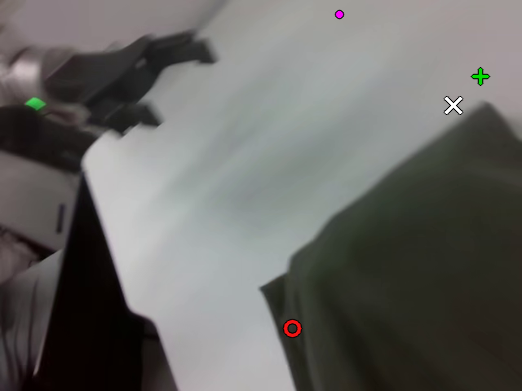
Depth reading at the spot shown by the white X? 42.3 centimeters
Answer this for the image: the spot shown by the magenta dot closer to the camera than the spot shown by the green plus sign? no
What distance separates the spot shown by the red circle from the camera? 38.5 centimeters
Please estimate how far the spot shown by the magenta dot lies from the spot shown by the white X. 24.7 centimeters
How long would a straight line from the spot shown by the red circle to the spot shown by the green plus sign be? 26.4 centimeters
